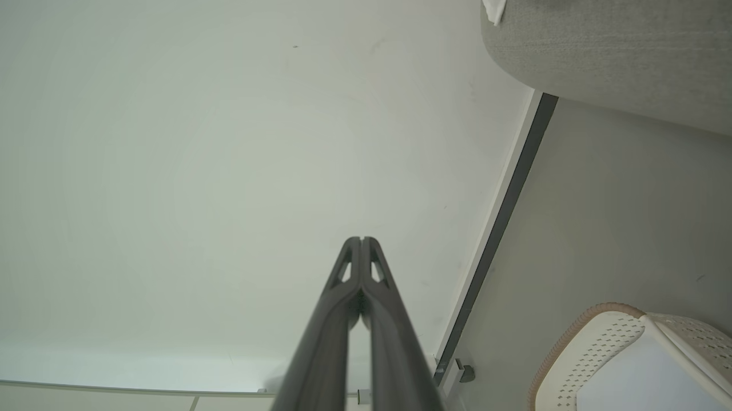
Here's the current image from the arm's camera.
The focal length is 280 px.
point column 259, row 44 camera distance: 0.54 meters
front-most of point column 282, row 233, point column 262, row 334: point column 282, row 233
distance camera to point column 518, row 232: 0.76 meters
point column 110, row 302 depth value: 0.85 meters
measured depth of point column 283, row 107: 0.60 meters
